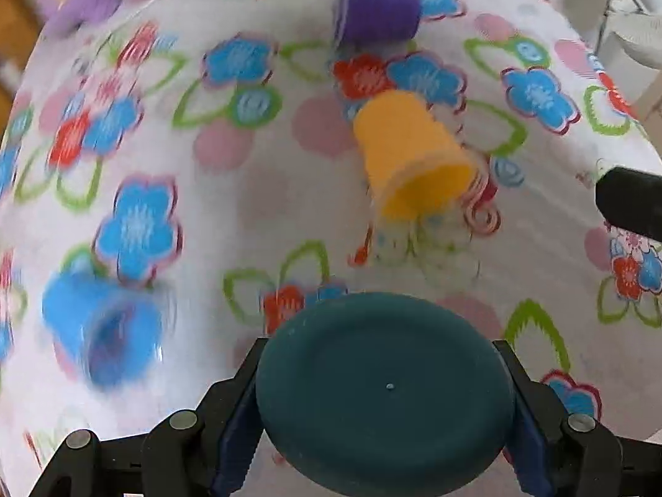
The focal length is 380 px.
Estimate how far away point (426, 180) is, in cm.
25.0
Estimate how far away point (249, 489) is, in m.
0.203
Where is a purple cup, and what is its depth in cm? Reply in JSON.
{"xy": [376, 12], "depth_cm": 28.2}
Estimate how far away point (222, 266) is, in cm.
25.2
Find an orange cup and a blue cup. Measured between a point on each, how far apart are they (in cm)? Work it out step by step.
Orange cup: at (418, 169), depth: about 21.3 cm
Blue cup: at (111, 337), depth: about 21.9 cm
Difference in the image plane: about 24.0 cm
Depth difference = 21.9 - 21.3 = 0.6 cm
Distance = sqrt(difference in the image plane^2 + depth difference^2) = sqrt(24.0^2 + 0.6^2) = 24.0 cm
